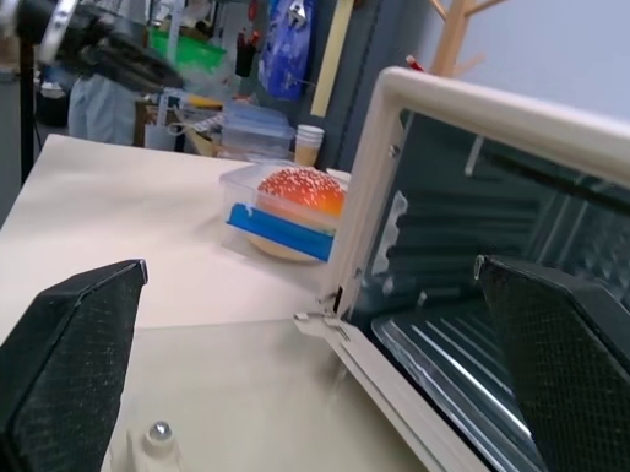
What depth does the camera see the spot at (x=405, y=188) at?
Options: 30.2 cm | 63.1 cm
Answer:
30.2 cm
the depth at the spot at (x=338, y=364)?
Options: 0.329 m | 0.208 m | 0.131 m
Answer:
0.329 m
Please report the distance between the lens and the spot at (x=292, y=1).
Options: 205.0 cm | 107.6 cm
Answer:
107.6 cm
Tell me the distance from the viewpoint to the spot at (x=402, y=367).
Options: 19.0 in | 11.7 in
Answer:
11.7 in
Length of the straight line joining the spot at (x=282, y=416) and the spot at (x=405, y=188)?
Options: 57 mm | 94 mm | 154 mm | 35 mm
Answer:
154 mm
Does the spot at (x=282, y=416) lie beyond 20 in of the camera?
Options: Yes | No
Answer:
No
